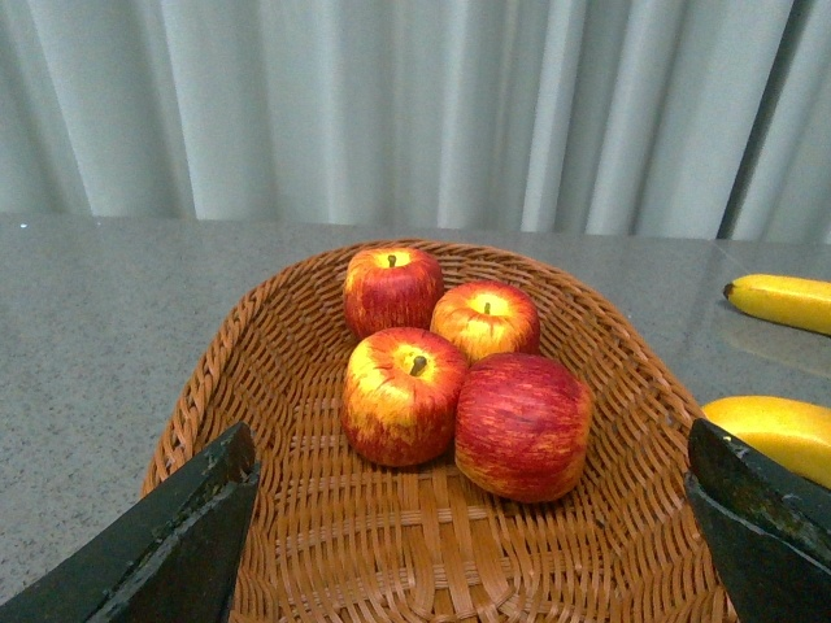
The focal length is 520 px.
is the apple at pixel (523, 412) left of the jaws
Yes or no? no
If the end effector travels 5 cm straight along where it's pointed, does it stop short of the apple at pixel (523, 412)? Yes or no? yes
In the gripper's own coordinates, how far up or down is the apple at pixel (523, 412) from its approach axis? down: 8.1 cm
